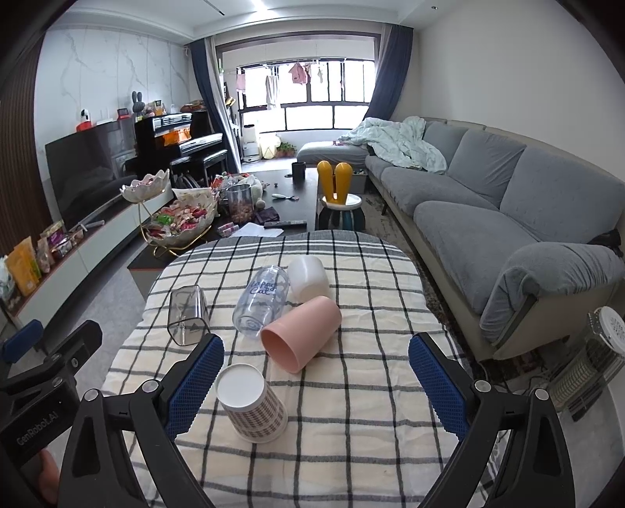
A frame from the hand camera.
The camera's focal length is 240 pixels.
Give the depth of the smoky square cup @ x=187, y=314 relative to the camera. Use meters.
~0.338 meters
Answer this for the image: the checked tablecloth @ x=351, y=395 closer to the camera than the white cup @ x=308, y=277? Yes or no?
Yes
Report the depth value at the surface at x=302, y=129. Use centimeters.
~425.7 centimeters
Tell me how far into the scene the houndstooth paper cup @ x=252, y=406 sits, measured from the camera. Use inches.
~7.7 inches
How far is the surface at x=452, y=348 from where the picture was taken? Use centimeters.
~33.5 centimeters
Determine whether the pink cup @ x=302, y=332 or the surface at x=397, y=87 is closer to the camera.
The pink cup @ x=302, y=332
